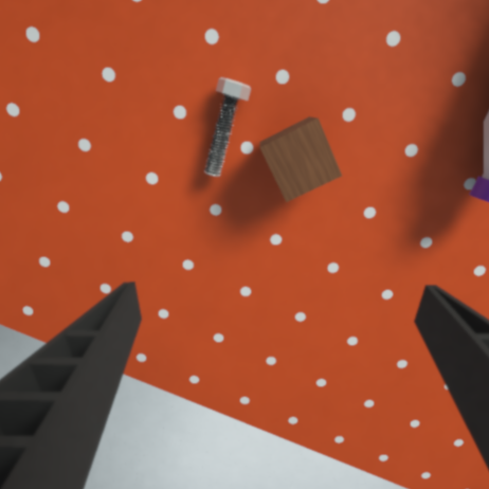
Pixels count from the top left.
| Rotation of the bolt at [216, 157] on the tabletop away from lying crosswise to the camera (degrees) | 74 degrees |
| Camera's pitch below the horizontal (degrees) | 67 degrees |
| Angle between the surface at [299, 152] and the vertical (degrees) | 90 degrees |
